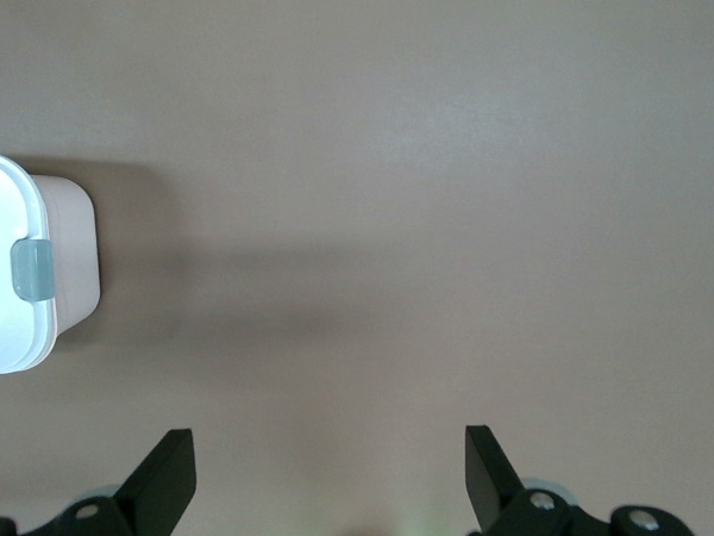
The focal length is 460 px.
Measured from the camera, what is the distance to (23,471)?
710 mm

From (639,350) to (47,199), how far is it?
76.9cm

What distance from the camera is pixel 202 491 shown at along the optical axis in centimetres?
70.1

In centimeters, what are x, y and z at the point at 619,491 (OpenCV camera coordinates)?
(38.5, 32.8, 66.7)

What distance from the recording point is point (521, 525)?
3.81 inches

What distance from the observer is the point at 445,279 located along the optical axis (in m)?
0.621

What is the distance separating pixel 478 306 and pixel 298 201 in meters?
0.281

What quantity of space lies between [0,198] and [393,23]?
0.478 metres

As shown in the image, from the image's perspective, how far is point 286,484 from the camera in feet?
2.270

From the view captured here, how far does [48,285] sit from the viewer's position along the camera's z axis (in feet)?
1.615

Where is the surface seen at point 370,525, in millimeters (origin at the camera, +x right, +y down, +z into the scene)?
(21, 394, 699)

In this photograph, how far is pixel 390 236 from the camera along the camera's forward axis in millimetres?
613

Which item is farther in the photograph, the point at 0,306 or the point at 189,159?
the point at 189,159

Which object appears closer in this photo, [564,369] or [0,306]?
[0,306]

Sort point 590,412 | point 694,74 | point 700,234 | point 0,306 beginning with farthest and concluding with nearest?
point 590,412 > point 700,234 > point 694,74 > point 0,306

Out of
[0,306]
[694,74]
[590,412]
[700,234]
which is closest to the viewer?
[0,306]

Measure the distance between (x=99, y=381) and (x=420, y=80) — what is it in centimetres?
61.8

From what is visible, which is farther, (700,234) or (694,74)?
(700,234)

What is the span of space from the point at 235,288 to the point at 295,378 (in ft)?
0.503

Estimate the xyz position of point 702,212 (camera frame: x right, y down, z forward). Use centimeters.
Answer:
(44.7, -7.2, 58.6)

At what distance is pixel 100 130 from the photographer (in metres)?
0.604

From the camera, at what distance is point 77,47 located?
58.5 cm

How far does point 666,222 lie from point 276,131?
0.521 m
